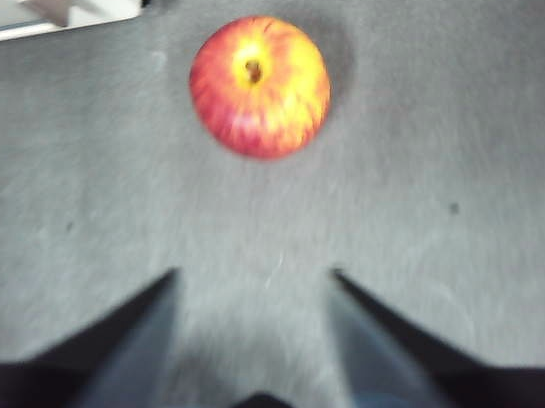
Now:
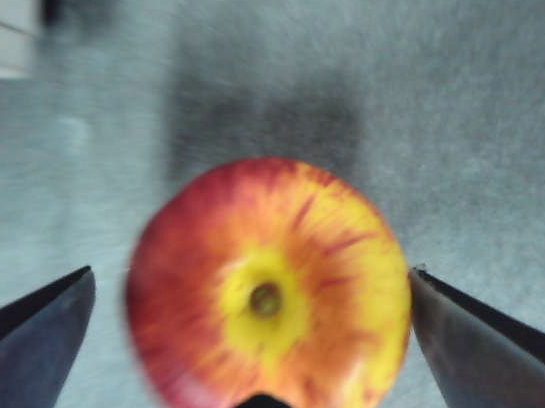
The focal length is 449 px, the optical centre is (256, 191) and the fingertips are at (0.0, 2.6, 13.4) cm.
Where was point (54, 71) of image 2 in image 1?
[148, 30]
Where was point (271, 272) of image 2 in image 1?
[255, 54]
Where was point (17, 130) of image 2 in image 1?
[129, 63]
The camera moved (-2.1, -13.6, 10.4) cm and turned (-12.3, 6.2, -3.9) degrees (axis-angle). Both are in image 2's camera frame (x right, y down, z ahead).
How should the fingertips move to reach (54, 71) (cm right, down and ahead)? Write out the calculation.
Same point in image 1: (148, 30)
Lens distortion: small
With the camera's turn undone = (148, 30) rotated by (12.3, -6.2, 3.9) degrees = (96, -108)
Parallax in y = -108 - 71 = -179 px
Pixels from centre = -108 - 191 = -299 px
Depth = (focal length · move down - pixels from centre · move ahead) / parallax = (449 · (-13.6) - (-299) · 10.4) / (-179) = (-6106.4 - (-3109.6)) / (-179) = -2996.8 / (-179) = 16.7 cm
Right of the camera = (x - centre x) · depth / focal length = (54 - 256) · 16.7 / 449 = -7.5 cm
Down from the camera = (y - centre y) · depth / focal length = (71 - 191) · 16.7 / 449 = -4.5 cm
Offset = (right, down, depth) - fingertips = (-7.5, -4.5, 16.7) - (0.0, 2.6, 13.4) = (-7.5, -7.1, 3.3) cm
Between the fingers? no
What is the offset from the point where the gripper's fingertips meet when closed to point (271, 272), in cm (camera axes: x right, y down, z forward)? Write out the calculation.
Same point in image 1: (255, 54)
Lens distortion: small
With the camera's turn undone = (255, 54) rotated by (12.3, -6.2, 3.9) degrees = (217, -63)
Parallax in y = -63 - 272 = -335 px
Pixels from centre = -63 - 191 = -254 px
Depth = (focal length · move down - pixels from centre · move ahead) / parallax = (449 · (-13.6) - (-254) · 10.4) / (-335) = (-6106.4 - (-2641.6)) / (-335) = -3464.8 / (-335) = 10.3 cm
Right of the camera = (x - centre x) · depth / focal length = (271 - 256) · 10.3 / 449 = 0.3 cm
Down from the camera = (y - centre y) · depth / focal length = (272 - 191) · 10.3 / 449 = 1.9 cm
Offset = (right, down, depth) - fingertips = (0.3, 1.9, 10.3) - (0.0, 2.6, 13.4) = (0.3, -0.7, -3.1) cm
Between the fingers? maybe
